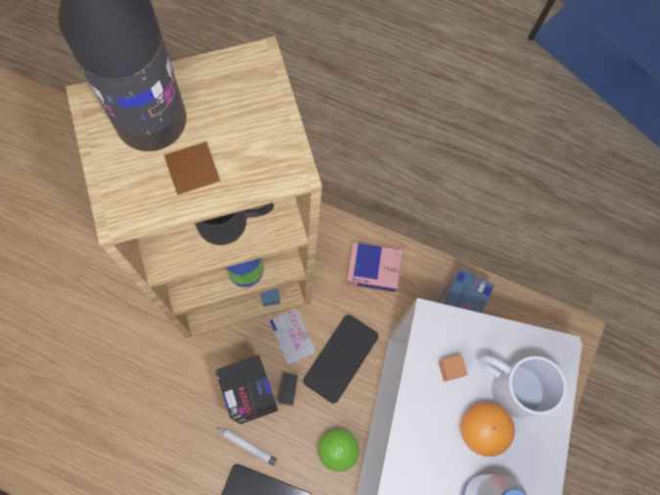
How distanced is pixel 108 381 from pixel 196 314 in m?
0.192

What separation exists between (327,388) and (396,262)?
25.6 cm

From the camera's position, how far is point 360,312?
130.3 cm

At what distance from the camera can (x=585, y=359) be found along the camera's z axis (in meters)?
1.298

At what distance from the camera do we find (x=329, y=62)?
225.3 cm

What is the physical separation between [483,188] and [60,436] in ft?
4.620

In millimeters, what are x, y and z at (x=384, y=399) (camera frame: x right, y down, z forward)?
(95, 264, 1249)

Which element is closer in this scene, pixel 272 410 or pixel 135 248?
pixel 135 248

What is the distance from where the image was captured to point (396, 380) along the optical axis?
125.9cm

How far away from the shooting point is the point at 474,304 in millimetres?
1180

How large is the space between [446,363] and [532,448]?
0.517ft

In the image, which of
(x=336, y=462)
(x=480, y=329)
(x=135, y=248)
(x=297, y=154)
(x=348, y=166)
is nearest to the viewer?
(x=297, y=154)

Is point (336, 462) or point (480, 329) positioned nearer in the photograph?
point (480, 329)

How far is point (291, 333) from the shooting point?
1.286 metres

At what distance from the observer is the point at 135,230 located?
28.14 inches

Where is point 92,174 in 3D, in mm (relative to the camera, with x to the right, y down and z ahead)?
(-244, -75, 729)

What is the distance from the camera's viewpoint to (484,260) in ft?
6.869

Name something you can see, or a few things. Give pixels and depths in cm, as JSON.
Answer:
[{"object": "block", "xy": [288, 389], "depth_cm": 122.1}, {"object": "phone", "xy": [341, 358], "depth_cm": 127.0}, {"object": "mug", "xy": [527, 385], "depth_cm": 96.5}, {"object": "box", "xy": [247, 390], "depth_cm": 105.8}]
